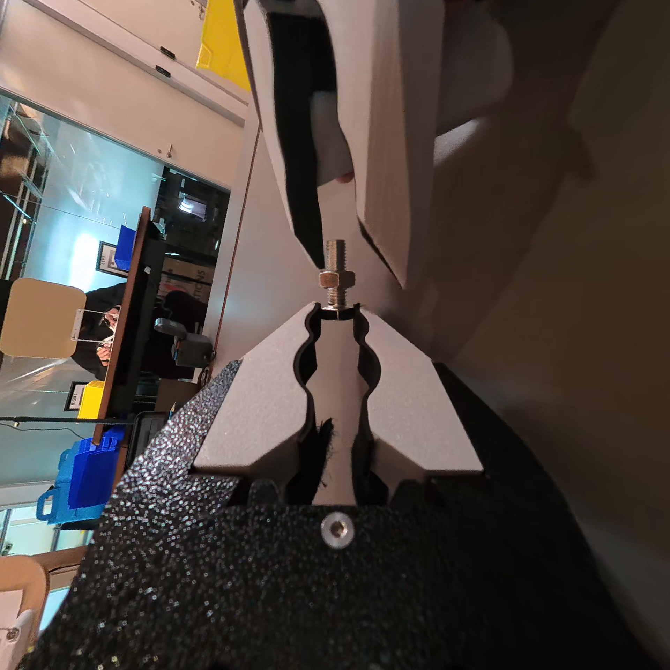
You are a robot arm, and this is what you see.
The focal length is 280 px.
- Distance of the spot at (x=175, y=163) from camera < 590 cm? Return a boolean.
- True
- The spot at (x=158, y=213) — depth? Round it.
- The camera is 343 cm from the spot at (x=158, y=213).
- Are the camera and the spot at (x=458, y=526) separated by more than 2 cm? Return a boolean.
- True
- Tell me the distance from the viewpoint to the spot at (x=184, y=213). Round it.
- 360 cm, roughly.
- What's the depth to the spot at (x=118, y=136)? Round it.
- 309 cm.
